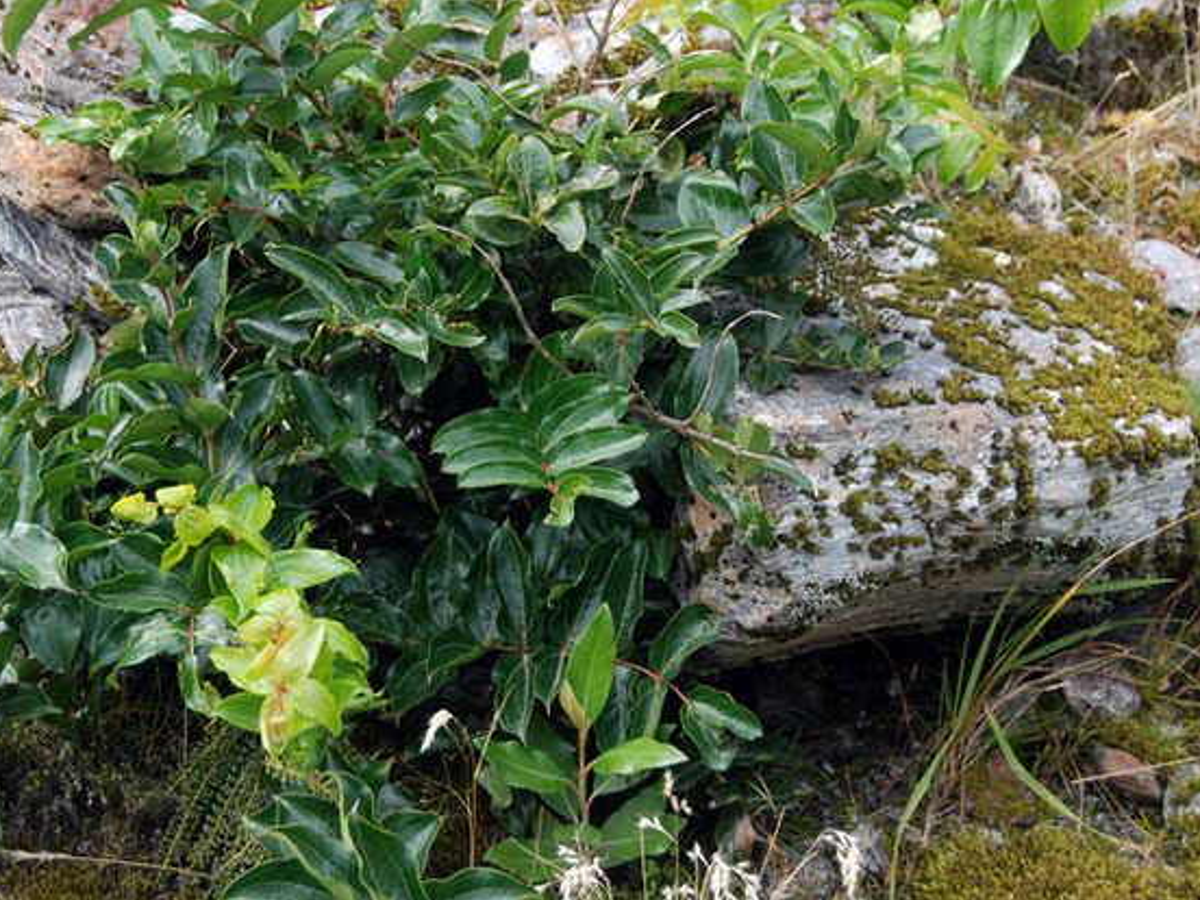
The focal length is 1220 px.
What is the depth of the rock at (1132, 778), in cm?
308.5
